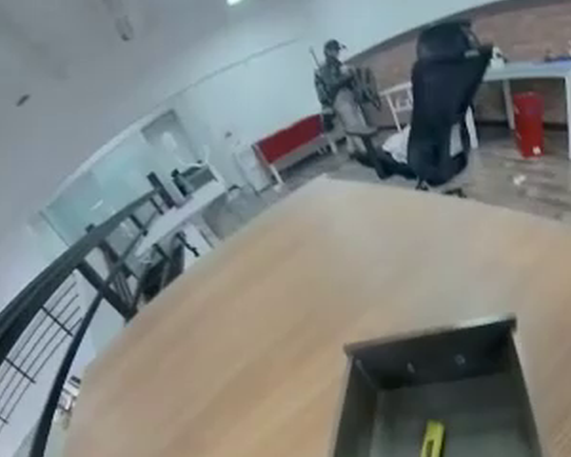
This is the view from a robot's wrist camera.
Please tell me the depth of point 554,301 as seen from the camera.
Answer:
15.8 centimetres
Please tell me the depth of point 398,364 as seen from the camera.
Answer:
16.6 centimetres
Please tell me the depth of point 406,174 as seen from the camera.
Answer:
151.6 centimetres
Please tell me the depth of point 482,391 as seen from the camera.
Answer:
13.5 centimetres
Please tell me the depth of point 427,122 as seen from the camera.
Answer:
128.9 centimetres
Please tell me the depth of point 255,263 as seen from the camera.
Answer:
56.1 centimetres
